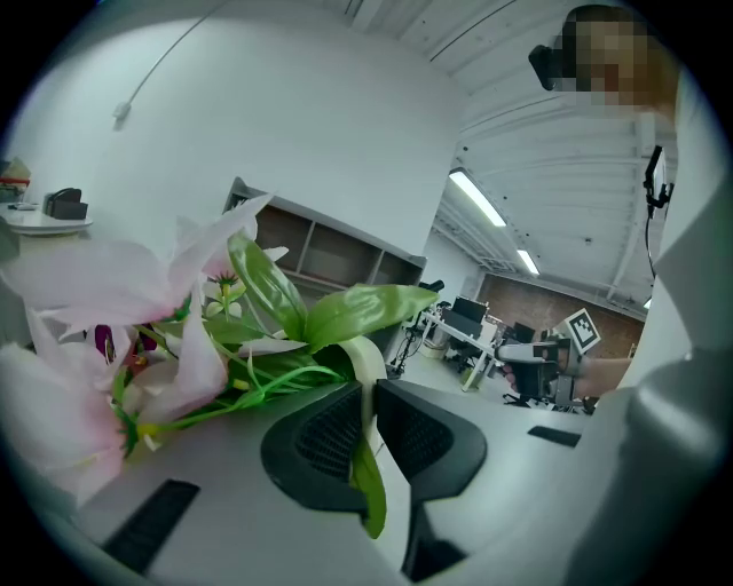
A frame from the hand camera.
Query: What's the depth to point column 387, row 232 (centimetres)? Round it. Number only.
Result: 83
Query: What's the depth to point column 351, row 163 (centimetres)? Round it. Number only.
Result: 68
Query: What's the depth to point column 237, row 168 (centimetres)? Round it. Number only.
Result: 51
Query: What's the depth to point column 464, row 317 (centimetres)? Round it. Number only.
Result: 231
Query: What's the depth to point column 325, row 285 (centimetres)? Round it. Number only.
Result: 75
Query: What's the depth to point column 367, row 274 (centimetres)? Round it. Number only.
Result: 79
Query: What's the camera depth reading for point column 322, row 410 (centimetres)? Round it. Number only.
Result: 7
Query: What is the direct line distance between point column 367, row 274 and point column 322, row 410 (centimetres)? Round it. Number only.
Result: 74
